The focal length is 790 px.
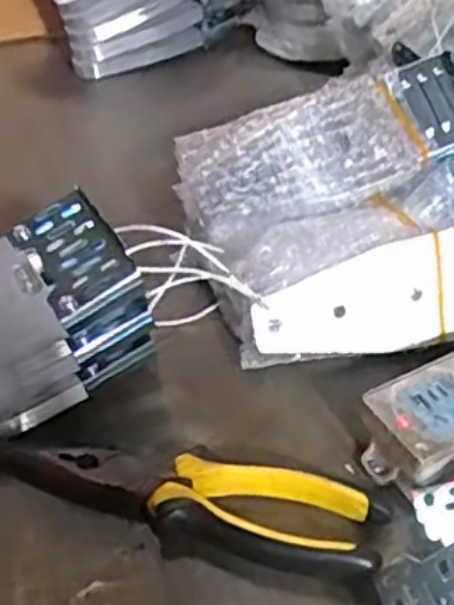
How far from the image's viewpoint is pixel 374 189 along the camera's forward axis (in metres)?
0.478

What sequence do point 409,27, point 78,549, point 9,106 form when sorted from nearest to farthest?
point 78,549, point 409,27, point 9,106

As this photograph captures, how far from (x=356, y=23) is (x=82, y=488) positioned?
0.435 m

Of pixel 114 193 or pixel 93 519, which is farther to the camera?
pixel 114 193

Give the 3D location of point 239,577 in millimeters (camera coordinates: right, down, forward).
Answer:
(6, 123, 348)

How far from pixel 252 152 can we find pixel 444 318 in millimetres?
152

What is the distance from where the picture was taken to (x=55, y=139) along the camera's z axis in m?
0.628

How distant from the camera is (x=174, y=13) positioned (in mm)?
729

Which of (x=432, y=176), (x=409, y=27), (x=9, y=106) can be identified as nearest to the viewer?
(x=432, y=176)

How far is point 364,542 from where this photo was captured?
365mm

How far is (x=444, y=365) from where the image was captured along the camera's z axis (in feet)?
1.334

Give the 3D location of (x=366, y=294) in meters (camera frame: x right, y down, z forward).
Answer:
(0.078, -0.004, 0.441)

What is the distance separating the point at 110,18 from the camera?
69.8cm

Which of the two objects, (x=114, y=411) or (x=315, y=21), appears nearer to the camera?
(x=114, y=411)

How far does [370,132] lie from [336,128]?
21 mm

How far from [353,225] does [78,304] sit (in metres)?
0.175

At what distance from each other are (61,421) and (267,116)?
0.224 metres

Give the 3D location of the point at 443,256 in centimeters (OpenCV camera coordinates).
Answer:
(12.3, -2.6, 44.3)

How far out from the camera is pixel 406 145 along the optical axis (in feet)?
1.560

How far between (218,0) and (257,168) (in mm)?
335

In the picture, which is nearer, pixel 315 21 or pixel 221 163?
pixel 221 163

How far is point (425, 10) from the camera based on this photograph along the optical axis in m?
0.573

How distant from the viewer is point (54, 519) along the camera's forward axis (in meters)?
0.371
